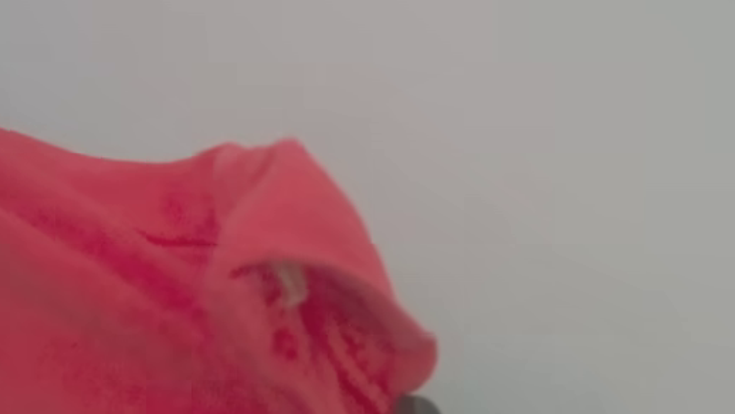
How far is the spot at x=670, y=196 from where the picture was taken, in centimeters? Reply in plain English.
The spot at x=670, y=196 appears at a camera distance of 31.6 centimeters.
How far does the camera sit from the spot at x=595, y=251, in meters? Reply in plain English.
The spot at x=595, y=251 appears at a camera distance of 0.344 meters.
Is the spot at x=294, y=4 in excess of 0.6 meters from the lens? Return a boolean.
false
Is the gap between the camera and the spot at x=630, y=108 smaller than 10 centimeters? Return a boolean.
false
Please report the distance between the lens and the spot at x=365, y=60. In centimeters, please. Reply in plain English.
From the lens, the spot at x=365, y=60 is about 32.1 centimeters away.
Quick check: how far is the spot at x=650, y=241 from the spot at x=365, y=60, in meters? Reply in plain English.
The straight-line distance between the spot at x=650, y=241 and the spot at x=365, y=60 is 0.158 meters.
